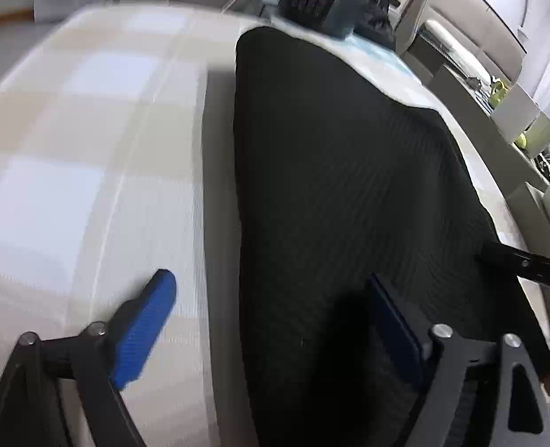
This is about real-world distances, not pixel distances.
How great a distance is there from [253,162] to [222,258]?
59mm

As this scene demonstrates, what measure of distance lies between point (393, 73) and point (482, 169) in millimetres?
299

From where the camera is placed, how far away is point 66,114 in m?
0.166

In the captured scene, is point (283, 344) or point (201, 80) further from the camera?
point (201, 80)

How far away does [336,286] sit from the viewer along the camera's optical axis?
135mm

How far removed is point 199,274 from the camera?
14.8 cm

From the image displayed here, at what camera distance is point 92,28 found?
0.244m

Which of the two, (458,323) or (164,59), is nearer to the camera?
(458,323)

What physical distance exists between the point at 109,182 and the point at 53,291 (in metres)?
0.080

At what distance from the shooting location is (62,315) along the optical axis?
10.6cm

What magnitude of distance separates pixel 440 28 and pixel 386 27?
1459 mm

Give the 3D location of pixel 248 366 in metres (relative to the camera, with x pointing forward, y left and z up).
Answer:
(0.112, 0.012, -0.065)

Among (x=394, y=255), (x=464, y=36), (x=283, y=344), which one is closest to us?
(x=283, y=344)

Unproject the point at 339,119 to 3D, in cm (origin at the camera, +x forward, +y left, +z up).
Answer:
(19.7, -5.0, 8.0)

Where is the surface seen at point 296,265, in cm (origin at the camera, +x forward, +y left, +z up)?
(13.3, -1.1, -2.1)

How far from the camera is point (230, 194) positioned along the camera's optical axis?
18.1cm

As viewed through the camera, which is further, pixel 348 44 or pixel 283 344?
pixel 348 44

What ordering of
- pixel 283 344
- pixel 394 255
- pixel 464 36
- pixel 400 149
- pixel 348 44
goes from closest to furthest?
pixel 283 344 → pixel 394 255 → pixel 400 149 → pixel 348 44 → pixel 464 36

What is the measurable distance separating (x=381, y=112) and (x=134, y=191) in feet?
0.727

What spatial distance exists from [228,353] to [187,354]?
2.1cm

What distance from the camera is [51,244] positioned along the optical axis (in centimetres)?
12.1

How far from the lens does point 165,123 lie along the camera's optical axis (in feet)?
0.645

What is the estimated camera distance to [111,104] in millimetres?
188
